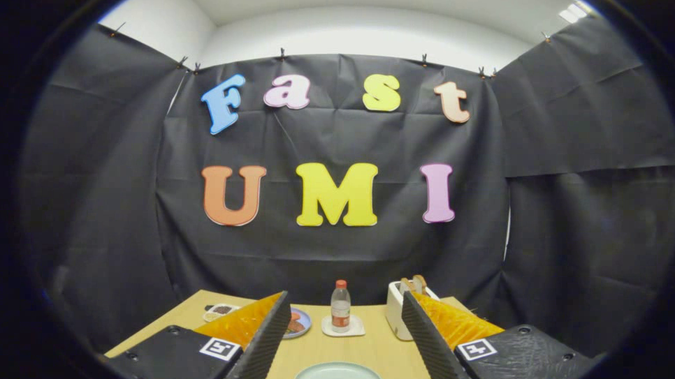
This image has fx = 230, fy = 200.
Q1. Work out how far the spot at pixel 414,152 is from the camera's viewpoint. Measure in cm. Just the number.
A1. 97.8

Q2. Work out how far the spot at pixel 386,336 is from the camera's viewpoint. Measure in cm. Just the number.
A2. 55.7

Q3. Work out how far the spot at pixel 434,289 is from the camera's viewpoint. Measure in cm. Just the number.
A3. 92.8

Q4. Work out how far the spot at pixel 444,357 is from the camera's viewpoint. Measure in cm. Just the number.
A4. 5.7

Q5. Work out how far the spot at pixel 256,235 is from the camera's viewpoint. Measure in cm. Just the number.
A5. 93.4

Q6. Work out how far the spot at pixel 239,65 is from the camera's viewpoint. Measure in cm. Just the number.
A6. 102.1

